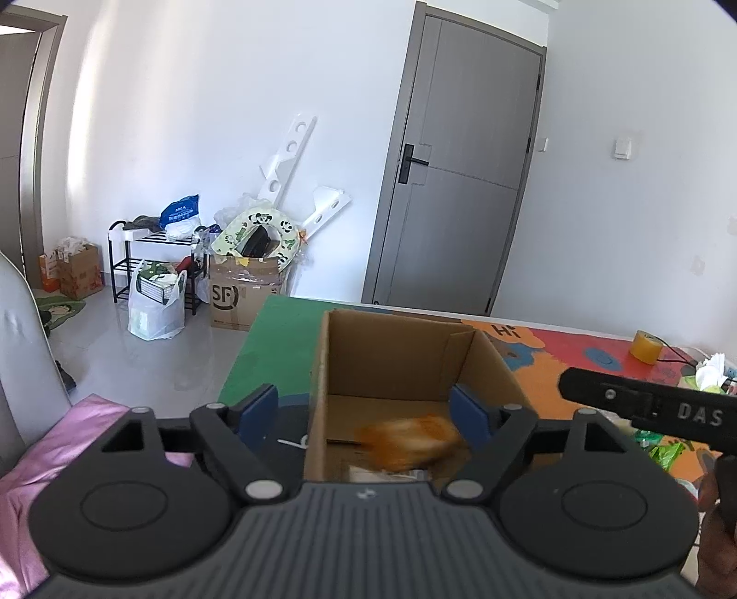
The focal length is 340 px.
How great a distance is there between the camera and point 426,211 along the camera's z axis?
1.940 metres

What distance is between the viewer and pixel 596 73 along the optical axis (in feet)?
3.624

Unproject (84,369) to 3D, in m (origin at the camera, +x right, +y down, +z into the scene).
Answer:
(-1.336, 0.293, 1.206)

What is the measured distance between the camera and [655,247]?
0.902 metres

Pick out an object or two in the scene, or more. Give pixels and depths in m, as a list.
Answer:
- open cardboard box (392,355): 0.337 m
- tape roll (646,346): 0.573 m
- blurred orange snack pack (410,443): 0.243 m

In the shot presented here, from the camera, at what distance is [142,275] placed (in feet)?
4.920

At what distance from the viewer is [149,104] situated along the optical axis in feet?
4.919

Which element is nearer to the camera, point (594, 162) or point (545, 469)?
point (545, 469)

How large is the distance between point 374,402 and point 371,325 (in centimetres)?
8.7

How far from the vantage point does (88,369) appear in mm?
1219

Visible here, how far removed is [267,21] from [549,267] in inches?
82.10

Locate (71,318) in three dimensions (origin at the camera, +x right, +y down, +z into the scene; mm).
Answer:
(-1783, 64, 1507)

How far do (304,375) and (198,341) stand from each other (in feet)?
4.918

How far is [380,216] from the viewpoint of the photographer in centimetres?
192.3

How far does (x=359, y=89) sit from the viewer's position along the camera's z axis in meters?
1.617

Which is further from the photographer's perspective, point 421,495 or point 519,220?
point 519,220

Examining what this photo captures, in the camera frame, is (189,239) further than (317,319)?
Yes

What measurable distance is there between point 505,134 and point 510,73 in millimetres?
419
